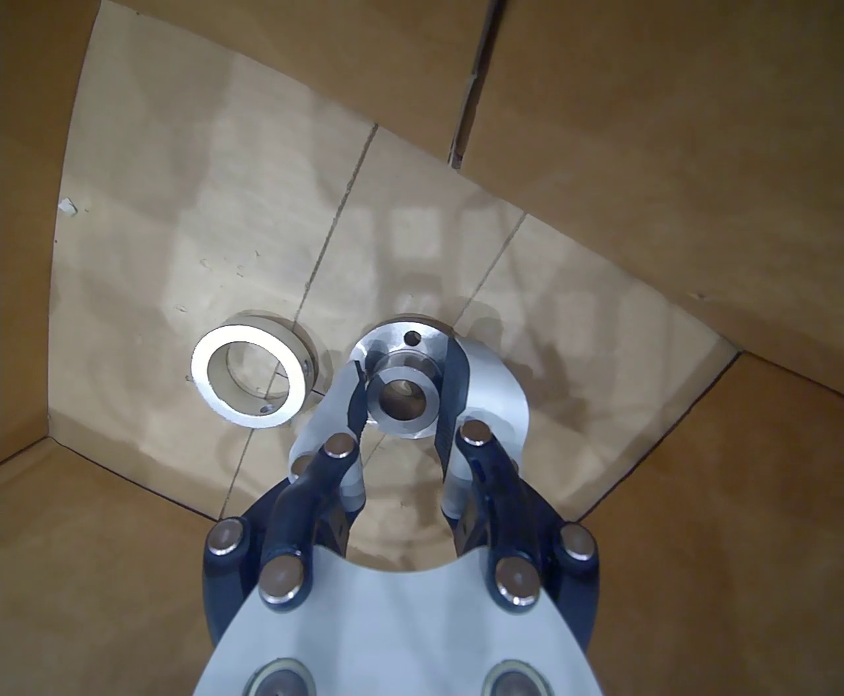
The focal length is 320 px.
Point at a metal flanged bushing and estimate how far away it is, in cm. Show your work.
Position in the image: (403, 354)
Endpoints: (387, 434), (403, 319)
Size in pixels = sqrt((403 - 387)^2 + (434 - 319)^2) = 116 px
Real size ≈ 4.9 cm
Distance from the camera = focal length * real size / size in pixels = 320 * 4.9 / 116 = 13.5 cm
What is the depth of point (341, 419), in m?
0.096
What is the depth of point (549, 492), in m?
0.170
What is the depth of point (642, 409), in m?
0.151
